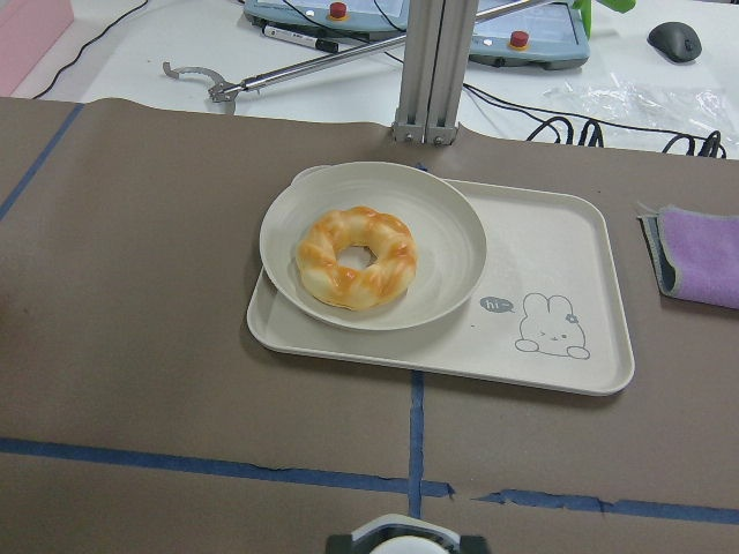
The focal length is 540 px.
Say the depth of the spot at pixel 613,171. Use centimetres. -> ~58.8 centimetres.
Say the depth of the spot at pixel 256,76. Use centimetres. -> ~81.6 centimetres.
Say the depth of the spot at pixel 203,329. Use centimetres. -> ~43.4 centimetres.
Say the depth of the spot at pixel 131,293. Use centimetres. -> ~45.3 centimetres.
Say the depth of the spot at pixel 128,509. Use centimetres. -> ~34.6 centimetres.
Say the depth of the spot at pixel 597,142. Use centimetres. -> ~69.6 centimetres.
Please tell me the depth of the spot at pixel 165,461 as seen from the camera. Use centimetres. -> ~36.7 centimetres.
